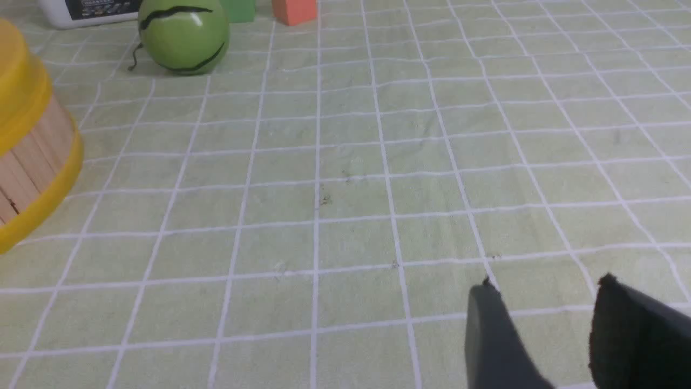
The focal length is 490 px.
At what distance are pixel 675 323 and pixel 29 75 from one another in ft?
1.19

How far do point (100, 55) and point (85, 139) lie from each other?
0.15 metres

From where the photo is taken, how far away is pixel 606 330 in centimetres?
10.4

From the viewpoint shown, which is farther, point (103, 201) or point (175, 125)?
point (175, 125)

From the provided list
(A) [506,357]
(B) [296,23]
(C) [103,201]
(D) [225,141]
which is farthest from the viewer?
(B) [296,23]

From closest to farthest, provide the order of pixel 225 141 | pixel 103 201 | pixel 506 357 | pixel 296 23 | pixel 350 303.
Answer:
1. pixel 506 357
2. pixel 350 303
3. pixel 103 201
4. pixel 225 141
5. pixel 296 23

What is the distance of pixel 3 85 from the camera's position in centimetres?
28.8

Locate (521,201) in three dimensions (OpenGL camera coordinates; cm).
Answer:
(10.6, 0.1, -31.4)

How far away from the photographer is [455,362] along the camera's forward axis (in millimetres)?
236

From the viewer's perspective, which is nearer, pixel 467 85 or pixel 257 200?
pixel 257 200

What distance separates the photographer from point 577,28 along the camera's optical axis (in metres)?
0.49

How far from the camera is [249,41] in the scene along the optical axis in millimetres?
508

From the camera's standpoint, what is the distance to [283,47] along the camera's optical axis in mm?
492

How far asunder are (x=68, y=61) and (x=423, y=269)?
0.43 m

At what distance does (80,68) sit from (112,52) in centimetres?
3.7

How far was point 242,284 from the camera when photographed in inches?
10.90

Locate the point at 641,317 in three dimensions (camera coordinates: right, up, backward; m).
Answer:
(0.054, -0.022, -0.094)

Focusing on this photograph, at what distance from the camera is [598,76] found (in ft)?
1.37

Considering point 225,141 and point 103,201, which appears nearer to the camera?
point 103,201

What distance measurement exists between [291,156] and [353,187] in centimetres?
5.9

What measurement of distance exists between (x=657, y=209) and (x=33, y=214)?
0.39 m

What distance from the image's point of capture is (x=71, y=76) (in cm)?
47.0

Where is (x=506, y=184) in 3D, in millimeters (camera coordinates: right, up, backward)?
(100, 13, -326)
